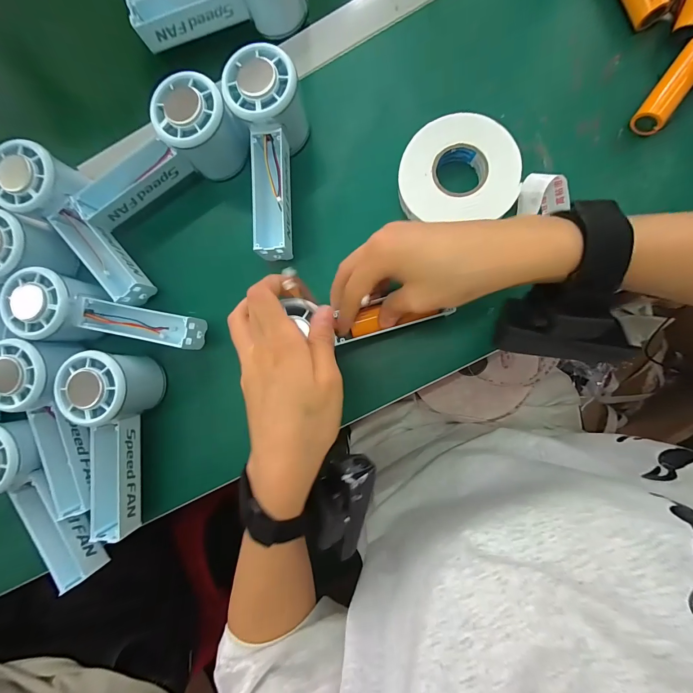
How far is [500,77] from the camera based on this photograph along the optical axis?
0.959 ft

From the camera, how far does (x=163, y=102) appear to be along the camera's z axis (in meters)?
0.260

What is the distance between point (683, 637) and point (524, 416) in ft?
0.955

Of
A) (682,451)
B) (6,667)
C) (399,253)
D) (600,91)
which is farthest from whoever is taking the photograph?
(6,667)

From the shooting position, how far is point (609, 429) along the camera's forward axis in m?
0.709

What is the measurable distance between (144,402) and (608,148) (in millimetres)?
443

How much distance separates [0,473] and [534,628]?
1.261ft

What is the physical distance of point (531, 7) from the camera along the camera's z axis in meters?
0.295

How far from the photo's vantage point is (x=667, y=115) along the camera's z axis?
254mm

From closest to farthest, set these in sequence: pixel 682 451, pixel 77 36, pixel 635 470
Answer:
pixel 682 451 → pixel 635 470 → pixel 77 36

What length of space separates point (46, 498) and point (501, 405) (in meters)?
0.468

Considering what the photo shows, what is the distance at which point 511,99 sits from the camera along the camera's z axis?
287mm

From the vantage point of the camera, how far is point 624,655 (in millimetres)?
151

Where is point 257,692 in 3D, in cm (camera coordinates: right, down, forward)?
(-6.1, 23.8, 23.2)

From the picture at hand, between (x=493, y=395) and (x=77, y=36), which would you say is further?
(x=77, y=36)

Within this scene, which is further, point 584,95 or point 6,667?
point 6,667

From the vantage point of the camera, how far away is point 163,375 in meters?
0.309

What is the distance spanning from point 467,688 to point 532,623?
0.045 metres

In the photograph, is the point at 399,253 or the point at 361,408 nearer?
the point at 399,253

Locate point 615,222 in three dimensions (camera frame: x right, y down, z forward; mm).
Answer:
(136, -63, 170)

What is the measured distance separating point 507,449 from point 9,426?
0.436 metres

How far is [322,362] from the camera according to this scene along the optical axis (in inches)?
8.36

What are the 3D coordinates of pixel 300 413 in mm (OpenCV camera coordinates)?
(-27, 40, 200)
